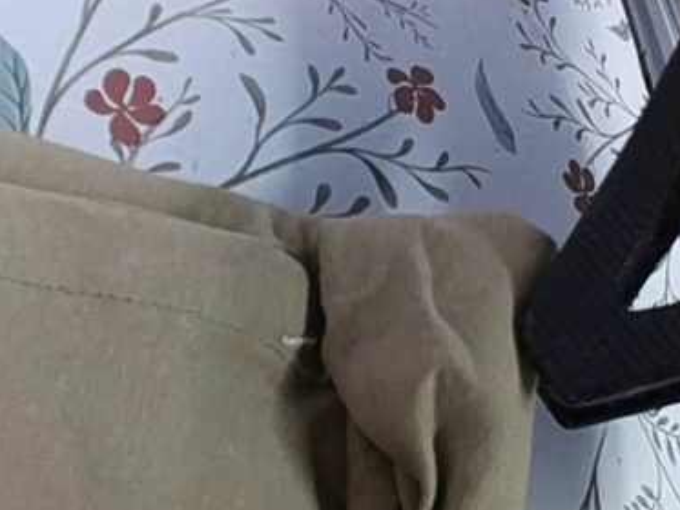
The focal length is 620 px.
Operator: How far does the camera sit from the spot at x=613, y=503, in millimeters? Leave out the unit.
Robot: 134
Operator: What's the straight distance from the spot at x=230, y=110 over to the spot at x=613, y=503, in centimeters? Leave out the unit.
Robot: 12.7
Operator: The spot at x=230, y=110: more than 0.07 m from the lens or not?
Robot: Yes.
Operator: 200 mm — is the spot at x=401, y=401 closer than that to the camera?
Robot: Yes.
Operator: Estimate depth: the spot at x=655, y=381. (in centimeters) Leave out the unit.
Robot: 7.4
